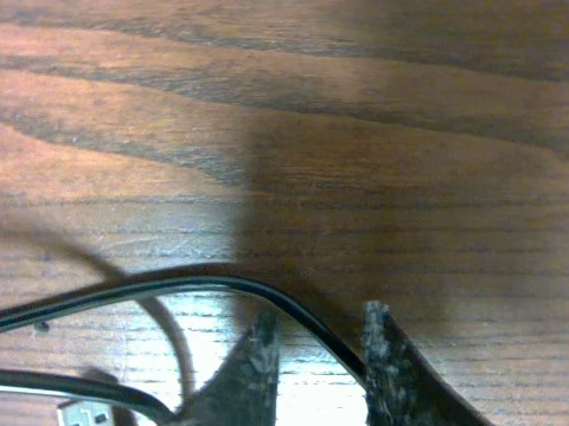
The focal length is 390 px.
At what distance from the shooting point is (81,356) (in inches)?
4.38

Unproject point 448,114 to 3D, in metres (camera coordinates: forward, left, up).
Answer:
(0.091, -0.040, 0.024)

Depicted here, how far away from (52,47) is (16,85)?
0.01 m

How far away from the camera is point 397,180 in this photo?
3.70 inches

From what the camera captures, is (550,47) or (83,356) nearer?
(550,47)

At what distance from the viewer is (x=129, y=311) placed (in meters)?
0.11

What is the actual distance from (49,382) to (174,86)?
0.09 m

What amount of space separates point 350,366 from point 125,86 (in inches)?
3.66

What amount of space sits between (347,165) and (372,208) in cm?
1.3

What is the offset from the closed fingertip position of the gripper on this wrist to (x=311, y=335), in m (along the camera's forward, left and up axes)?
(0.007, 0.000, 0.002)

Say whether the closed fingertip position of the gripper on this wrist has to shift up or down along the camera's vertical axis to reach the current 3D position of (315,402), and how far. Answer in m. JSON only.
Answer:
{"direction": "down", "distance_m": 0.017}

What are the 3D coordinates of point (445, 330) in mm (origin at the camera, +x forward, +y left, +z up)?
(97, -42, -31)

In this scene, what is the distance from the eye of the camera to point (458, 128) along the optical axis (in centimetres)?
9.1

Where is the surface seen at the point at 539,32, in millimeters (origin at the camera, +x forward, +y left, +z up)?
(85, -60, 43)

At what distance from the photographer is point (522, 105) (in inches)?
3.46

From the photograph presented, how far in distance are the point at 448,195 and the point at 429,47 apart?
36mm

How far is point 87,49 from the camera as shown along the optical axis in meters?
0.10

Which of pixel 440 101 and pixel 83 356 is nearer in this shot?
pixel 440 101

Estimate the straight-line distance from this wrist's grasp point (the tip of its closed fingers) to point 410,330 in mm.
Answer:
27

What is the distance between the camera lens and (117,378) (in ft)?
0.36

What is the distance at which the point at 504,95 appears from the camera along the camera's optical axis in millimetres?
88

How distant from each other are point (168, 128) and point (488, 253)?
0.09 metres

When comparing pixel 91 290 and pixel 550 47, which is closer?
pixel 550 47

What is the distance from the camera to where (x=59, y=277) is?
10.9cm

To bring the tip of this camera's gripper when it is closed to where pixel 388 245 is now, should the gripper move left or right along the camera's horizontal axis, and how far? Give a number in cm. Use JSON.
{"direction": "right", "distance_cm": 2.0}
